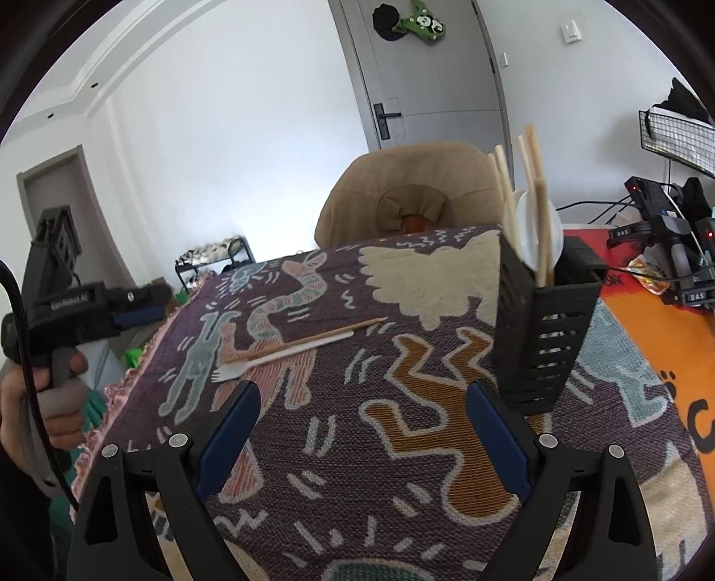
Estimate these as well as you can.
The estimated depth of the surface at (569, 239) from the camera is 14 cm.
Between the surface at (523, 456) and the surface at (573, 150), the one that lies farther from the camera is the surface at (573, 150).
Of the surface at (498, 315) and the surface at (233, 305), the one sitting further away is the surface at (233, 305).
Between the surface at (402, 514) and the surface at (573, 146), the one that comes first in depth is the surface at (402, 514).
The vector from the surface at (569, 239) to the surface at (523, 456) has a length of 15 cm.
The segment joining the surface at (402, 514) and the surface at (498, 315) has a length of 17 cm.
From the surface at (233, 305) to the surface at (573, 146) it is 123 cm.
